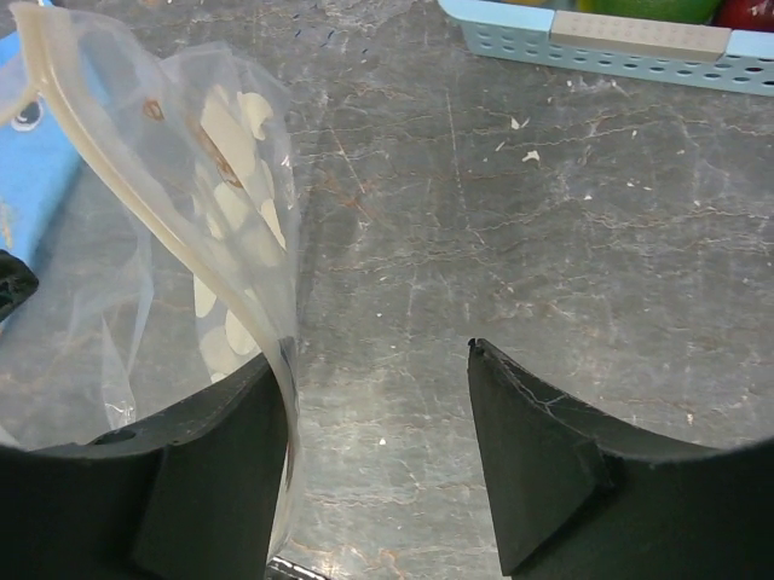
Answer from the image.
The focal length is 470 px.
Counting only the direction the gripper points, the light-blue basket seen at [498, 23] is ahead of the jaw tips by 18 cm.
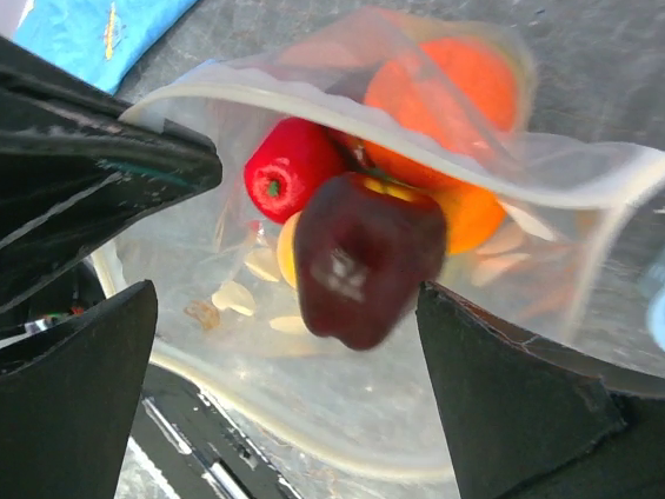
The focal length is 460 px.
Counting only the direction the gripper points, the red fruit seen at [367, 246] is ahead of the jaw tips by 5 cm.
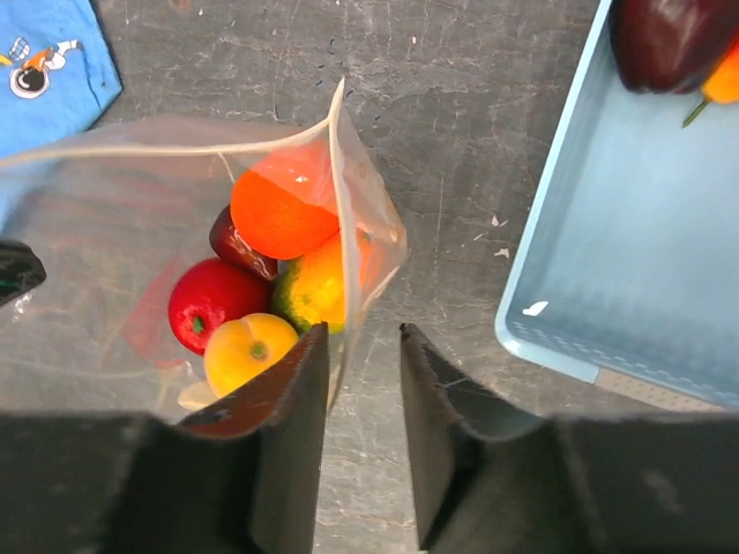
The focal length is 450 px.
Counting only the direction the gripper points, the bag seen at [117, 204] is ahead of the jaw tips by 23 cm.
